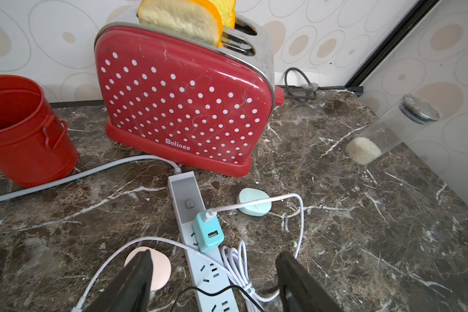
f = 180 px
the plug located at column 206, row 229 left/right from fingers	Left 0.3 inches.
camera depth of the plug located at column 206, row 229	8.6 inches.
